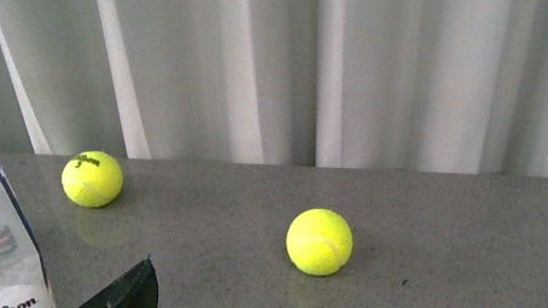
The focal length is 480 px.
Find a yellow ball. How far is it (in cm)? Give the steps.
Pixel: (91, 178)
Opposite edges: (92, 151), (92, 207)
Size in the image = 207 - 151 = 56 px
True size ~ 6.7 cm
Distance = focal length * true size / size in the image = 480 * 6.7 / 56 = 57.4 cm
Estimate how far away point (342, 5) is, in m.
0.565
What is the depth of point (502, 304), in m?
0.465
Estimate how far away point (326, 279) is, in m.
0.493
